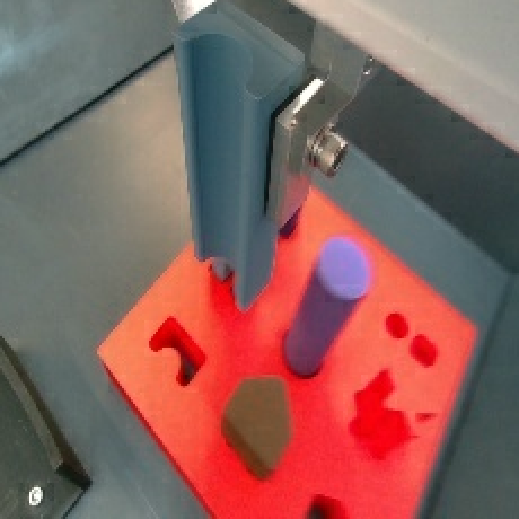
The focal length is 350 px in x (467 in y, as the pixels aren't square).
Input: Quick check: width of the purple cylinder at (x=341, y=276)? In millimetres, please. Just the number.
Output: 28
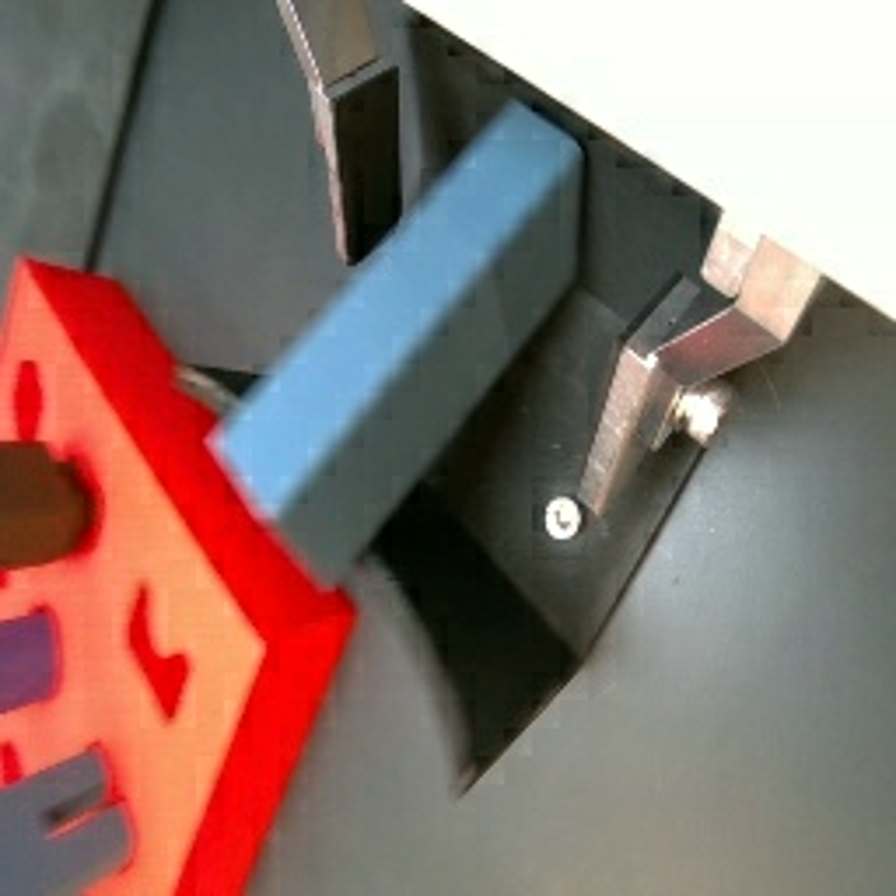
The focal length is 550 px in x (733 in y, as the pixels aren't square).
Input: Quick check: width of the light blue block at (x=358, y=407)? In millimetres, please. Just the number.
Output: 41
